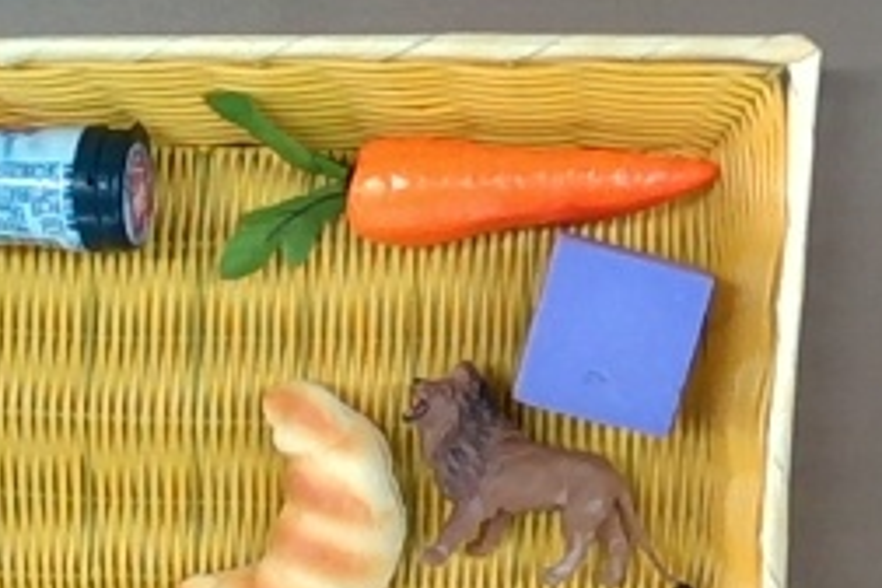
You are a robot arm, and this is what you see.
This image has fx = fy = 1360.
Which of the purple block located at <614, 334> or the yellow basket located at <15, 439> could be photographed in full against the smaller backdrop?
The purple block.
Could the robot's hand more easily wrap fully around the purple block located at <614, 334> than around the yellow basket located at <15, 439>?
Yes.
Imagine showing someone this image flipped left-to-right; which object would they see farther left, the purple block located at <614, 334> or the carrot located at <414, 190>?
The purple block.
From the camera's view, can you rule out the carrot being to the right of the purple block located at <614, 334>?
Yes.
